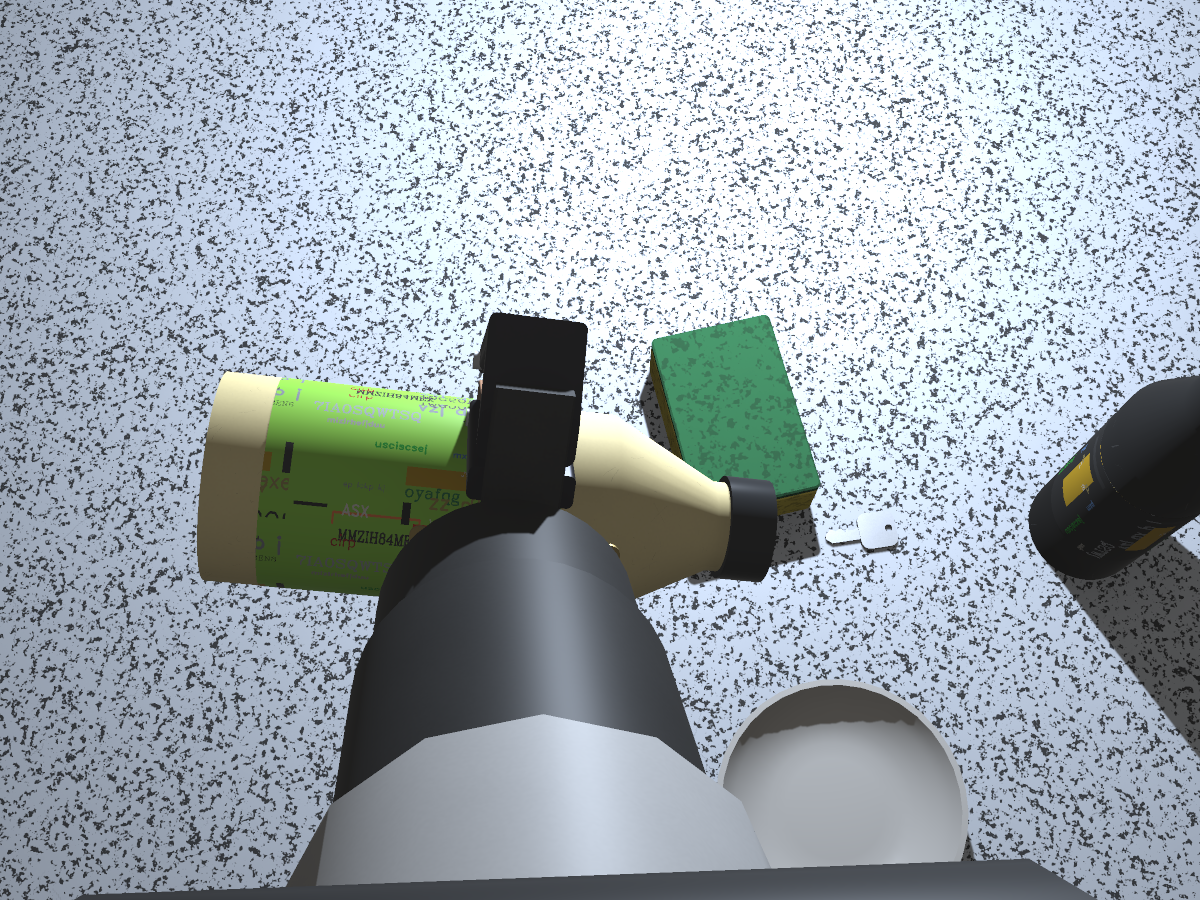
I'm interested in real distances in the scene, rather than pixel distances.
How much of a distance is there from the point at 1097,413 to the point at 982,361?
2.74 inches

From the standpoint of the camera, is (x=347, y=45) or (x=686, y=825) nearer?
(x=686, y=825)

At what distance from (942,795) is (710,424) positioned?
222 millimetres

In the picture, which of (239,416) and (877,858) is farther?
(877,858)

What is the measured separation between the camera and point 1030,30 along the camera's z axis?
2.791 ft

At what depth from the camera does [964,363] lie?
0.775 m

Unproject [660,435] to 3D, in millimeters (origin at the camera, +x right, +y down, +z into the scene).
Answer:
(34, -8, 761)

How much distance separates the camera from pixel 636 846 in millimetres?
165

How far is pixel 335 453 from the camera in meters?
0.353

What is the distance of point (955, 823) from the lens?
668 millimetres

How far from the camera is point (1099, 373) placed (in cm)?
77.2

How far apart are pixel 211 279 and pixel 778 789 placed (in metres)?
0.433

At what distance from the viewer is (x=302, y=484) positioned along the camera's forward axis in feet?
1.148

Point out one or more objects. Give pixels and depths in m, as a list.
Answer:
- sponge [734,408]: 0.723 m
- key [868,531]: 0.738 m

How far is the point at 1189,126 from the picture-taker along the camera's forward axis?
82.7 cm

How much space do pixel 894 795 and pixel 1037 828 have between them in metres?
0.074

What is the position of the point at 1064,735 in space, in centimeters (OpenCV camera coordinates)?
(24.1, 14.8, 70.4)

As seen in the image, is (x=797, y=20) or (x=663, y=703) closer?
(x=663, y=703)
